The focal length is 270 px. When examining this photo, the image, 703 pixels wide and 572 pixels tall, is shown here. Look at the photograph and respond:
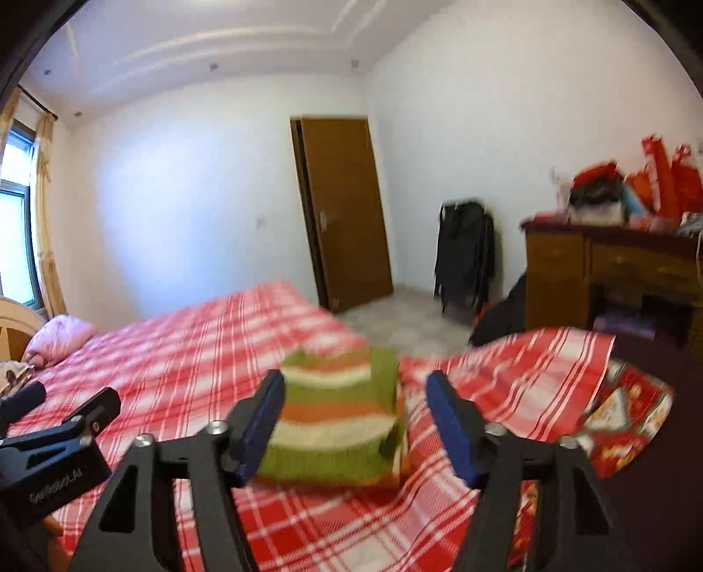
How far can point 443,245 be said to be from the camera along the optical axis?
2.02 meters

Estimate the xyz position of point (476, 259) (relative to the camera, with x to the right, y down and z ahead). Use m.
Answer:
(0.827, -0.294, 1.689)

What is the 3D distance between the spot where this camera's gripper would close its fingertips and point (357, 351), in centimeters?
35.0

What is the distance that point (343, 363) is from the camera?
0.46m

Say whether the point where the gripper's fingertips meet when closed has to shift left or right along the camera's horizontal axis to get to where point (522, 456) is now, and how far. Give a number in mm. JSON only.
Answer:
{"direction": "right", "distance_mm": 49}

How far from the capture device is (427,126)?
187.5cm

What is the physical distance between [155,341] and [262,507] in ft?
3.05

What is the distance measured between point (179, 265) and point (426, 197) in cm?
228.7

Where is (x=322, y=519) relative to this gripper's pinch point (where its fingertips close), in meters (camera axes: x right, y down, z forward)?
(-0.035, 0.192, 0.088)

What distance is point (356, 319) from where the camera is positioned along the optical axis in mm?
2525

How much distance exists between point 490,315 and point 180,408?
1599 mm

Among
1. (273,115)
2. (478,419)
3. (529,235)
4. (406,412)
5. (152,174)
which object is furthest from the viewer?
(273,115)

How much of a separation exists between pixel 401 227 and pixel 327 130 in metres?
1.27

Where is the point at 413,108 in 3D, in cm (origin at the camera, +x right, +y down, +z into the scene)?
(52.6, -175.1, 192.6)

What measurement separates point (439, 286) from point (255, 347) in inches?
70.15

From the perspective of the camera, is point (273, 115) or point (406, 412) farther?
point (273, 115)

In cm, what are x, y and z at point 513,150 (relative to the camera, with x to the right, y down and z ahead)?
(98.9, -94.8, 126.5)

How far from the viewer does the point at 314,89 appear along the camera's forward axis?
2209mm

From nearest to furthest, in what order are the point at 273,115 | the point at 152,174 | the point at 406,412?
the point at 406,412, the point at 152,174, the point at 273,115

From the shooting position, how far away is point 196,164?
1907 millimetres

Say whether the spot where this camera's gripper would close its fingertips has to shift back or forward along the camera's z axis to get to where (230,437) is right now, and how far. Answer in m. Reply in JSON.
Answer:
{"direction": "back", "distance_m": 0.058}

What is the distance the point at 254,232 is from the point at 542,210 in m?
2.29

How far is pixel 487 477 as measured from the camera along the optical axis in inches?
2.31

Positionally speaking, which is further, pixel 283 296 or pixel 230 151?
pixel 230 151

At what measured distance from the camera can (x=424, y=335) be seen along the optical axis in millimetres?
1937

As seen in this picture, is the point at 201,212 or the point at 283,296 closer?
the point at 283,296

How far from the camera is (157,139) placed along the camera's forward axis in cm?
164.9
